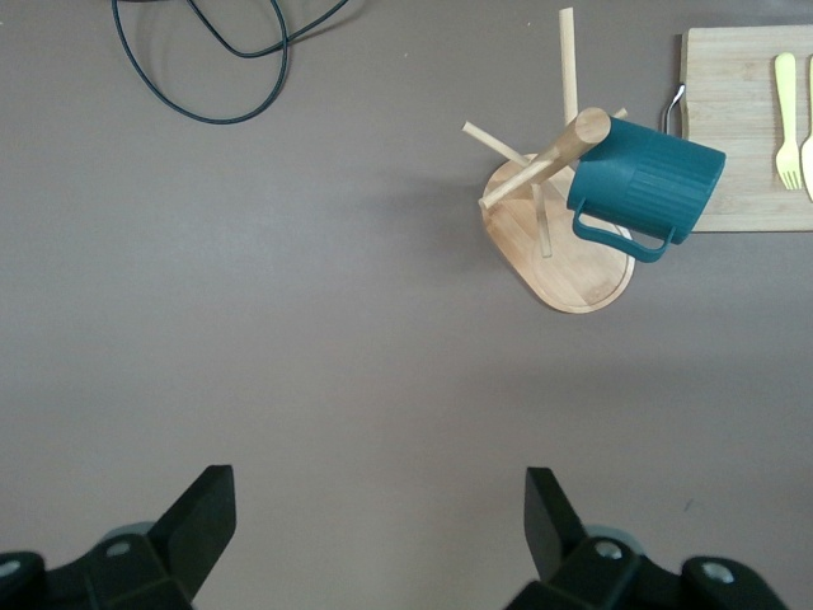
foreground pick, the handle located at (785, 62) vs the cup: The cup
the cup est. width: 9.5 cm
